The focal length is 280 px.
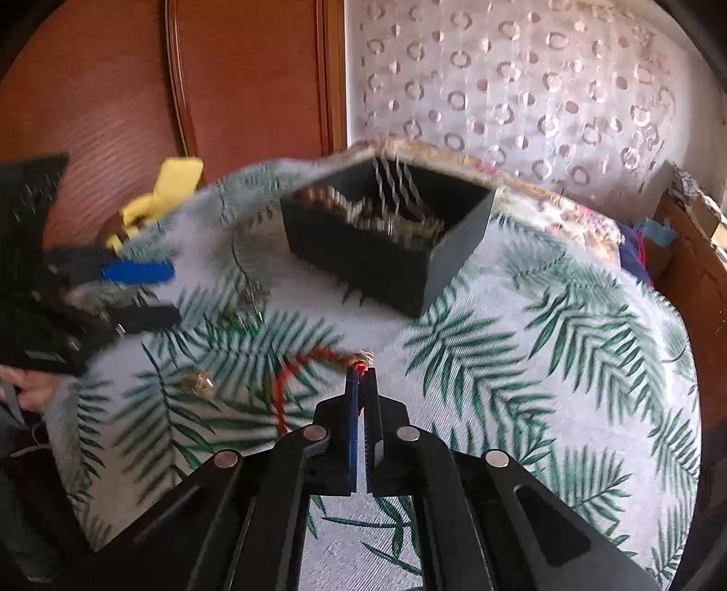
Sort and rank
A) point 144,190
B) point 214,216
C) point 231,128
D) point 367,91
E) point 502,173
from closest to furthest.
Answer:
point 214,216
point 144,190
point 231,128
point 502,173
point 367,91

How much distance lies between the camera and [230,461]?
0.063m

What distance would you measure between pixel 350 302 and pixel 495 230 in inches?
6.88

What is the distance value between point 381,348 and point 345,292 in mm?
54

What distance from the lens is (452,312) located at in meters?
0.189

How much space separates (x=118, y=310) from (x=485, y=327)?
228 mm

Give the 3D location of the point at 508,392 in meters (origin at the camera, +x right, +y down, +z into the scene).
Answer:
(0.086, 0.056, 0.144)

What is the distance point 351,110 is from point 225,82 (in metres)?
1.562

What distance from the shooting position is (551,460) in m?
0.110

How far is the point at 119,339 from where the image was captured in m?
0.172

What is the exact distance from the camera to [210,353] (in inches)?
6.58

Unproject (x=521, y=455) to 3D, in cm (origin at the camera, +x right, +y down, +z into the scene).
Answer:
(8.5, 8.4, 11.6)

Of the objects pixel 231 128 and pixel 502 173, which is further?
pixel 502 173

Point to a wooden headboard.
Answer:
[178, 89]

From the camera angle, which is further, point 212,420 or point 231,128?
point 231,128

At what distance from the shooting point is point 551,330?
0.572 feet

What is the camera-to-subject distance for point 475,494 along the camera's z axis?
6.0 centimetres

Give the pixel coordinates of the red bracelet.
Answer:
(324, 354)

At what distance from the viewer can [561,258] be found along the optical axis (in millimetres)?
234
